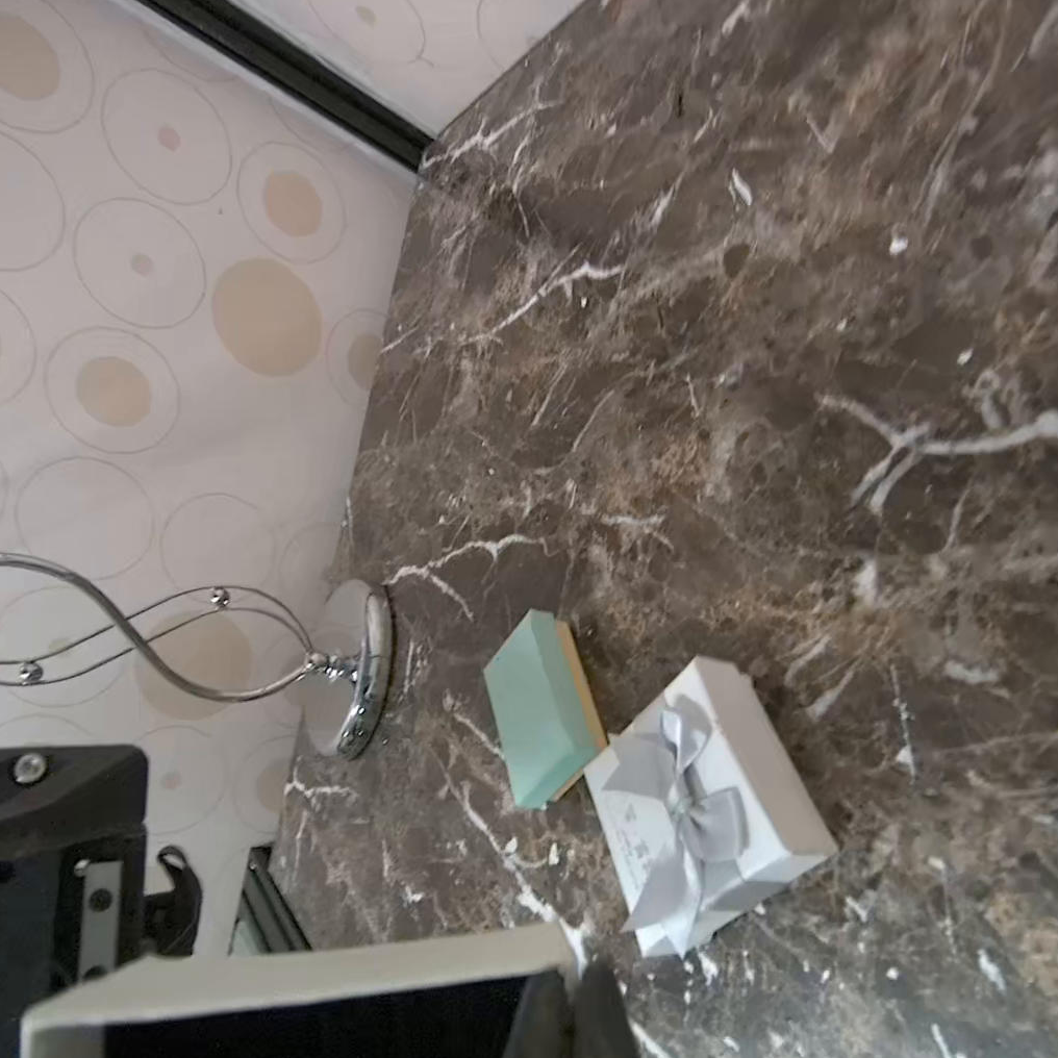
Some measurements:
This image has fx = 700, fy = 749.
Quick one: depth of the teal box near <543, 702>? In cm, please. 34.4 cm
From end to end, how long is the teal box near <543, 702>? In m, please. 0.083 m
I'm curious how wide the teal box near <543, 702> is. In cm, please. 5.4 cm
